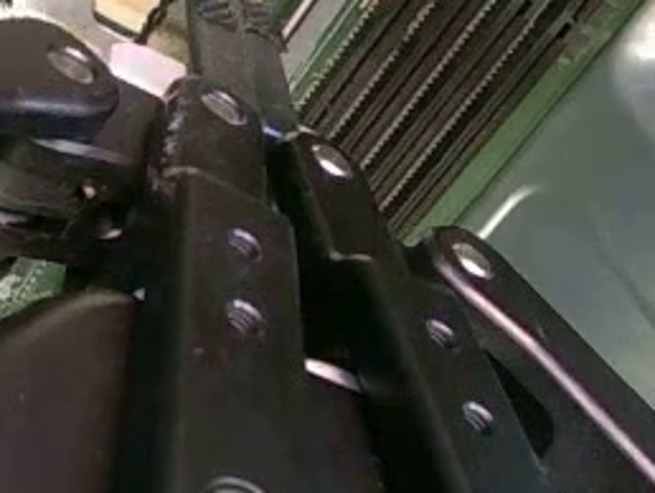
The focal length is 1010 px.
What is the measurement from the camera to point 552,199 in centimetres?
21.4

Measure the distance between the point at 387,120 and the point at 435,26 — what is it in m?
0.022

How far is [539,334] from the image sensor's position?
0.120 m

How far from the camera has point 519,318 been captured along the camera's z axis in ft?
0.394

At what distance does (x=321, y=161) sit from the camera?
13.2 cm

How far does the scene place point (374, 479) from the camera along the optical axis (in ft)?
0.287

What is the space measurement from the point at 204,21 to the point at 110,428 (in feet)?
0.280

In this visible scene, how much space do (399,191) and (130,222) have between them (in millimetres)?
125

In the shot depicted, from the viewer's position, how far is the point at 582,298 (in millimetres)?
198

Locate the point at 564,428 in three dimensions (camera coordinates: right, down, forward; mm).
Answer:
(24, 18, 112)

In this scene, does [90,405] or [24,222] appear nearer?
[90,405]

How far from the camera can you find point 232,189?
0.101 meters

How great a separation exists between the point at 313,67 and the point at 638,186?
64 millimetres

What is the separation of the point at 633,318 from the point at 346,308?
0.096 metres

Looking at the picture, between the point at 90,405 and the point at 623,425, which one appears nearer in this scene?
the point at 90,405

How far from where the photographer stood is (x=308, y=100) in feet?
0.677

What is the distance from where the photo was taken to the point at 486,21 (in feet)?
0.672

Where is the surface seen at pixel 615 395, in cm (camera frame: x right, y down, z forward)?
(3.0, 1.5, 11.7)

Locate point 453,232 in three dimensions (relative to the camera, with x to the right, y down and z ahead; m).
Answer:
(0.015, -0.002, 0.132)

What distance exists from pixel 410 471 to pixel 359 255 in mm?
29
